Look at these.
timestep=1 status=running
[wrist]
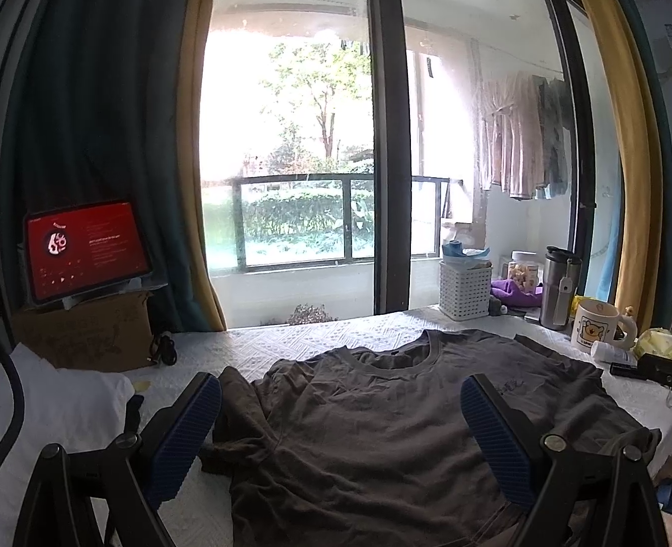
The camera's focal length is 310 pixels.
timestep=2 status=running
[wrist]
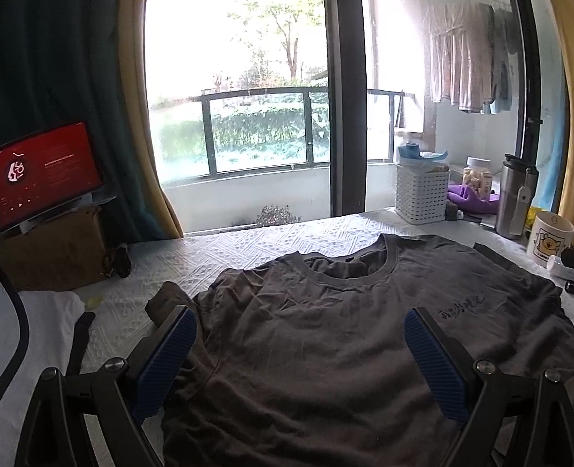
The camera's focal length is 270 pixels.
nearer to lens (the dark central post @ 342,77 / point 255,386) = point 255,386
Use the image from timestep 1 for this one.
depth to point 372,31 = 59 cm
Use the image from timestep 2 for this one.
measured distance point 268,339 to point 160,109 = 51 cm
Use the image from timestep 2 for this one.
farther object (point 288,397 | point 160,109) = point 160,109
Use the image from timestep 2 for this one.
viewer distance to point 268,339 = 28 cm
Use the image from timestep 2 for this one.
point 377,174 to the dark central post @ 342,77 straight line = 173 cm
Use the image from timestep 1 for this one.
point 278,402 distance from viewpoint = 35 cm
